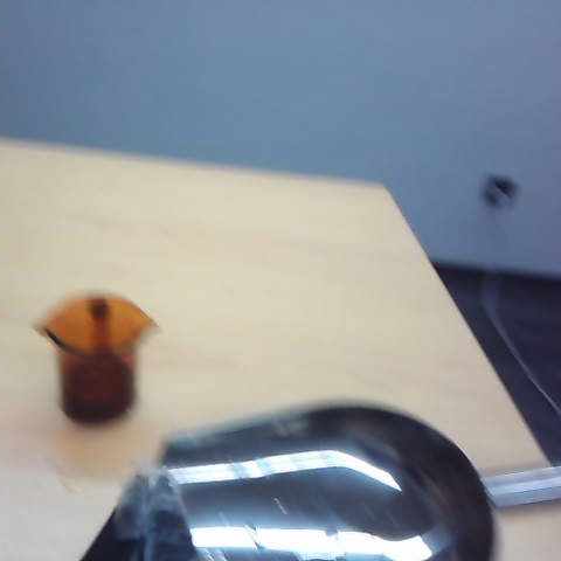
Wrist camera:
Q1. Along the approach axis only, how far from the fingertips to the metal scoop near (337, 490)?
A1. 0.128 meters

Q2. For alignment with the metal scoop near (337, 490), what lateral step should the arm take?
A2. 0.080 meters to the right

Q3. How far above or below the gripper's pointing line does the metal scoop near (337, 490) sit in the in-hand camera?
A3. 0.169 meters down

